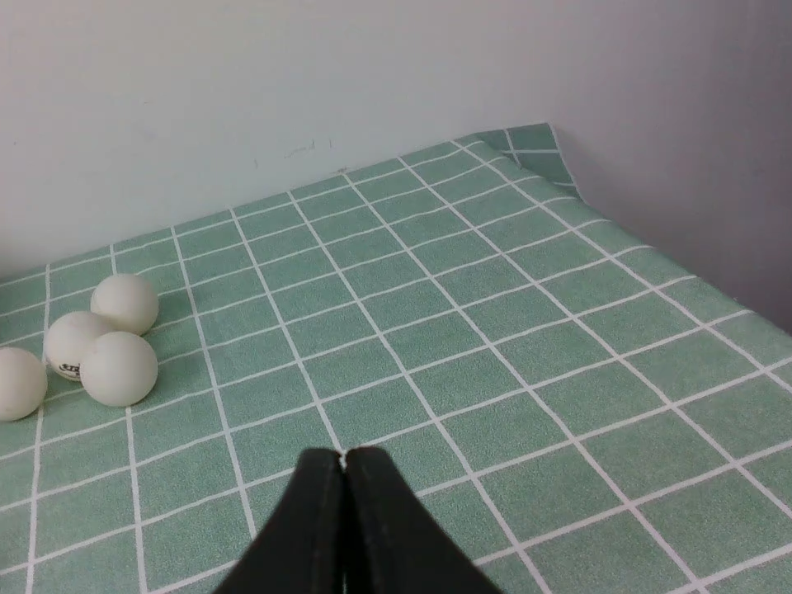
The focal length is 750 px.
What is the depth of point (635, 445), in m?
0.316
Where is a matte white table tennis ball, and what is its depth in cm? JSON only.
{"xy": [7, 374], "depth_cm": 39.9}
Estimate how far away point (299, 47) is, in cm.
55.7
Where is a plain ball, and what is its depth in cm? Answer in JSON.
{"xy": [77, 328], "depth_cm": 41.9}
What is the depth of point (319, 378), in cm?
39.7
